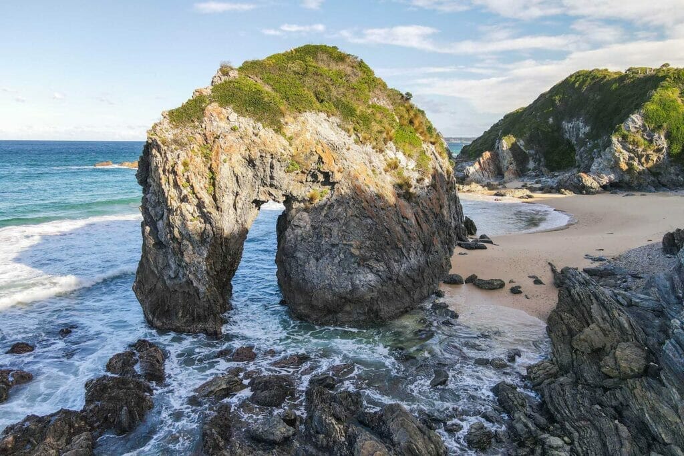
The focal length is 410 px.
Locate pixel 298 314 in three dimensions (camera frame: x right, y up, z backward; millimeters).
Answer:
(-2002, -3973, -18656)

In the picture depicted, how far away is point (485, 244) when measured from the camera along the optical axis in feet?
98.9

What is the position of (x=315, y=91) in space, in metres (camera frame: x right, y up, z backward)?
(-1.31, 6.78, -20.28)

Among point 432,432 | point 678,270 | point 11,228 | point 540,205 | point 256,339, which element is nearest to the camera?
point 432,432

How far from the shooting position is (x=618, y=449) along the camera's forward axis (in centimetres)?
1014

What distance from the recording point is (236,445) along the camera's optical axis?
36.4 feet

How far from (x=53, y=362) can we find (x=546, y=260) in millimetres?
25648

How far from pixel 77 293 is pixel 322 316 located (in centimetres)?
1385

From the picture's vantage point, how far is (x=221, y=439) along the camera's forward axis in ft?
37.2

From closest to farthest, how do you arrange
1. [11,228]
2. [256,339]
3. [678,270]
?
[678,270] → [256,339] → [11,228]

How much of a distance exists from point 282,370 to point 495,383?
7496mm

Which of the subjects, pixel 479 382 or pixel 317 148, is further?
pixel 317 148

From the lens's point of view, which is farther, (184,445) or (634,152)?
(634,152)

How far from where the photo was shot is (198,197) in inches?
626

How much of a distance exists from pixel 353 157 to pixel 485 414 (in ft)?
38.2

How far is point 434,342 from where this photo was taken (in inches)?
653

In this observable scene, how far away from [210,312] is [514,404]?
11.9 metres

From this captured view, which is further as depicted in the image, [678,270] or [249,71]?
[249,71]

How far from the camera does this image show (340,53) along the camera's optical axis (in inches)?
929

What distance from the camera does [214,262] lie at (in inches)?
657

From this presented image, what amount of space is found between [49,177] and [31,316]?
55.8m

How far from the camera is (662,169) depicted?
49.1 meters

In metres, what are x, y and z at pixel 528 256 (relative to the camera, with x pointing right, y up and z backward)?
(11.90, -1.84, -26.08)
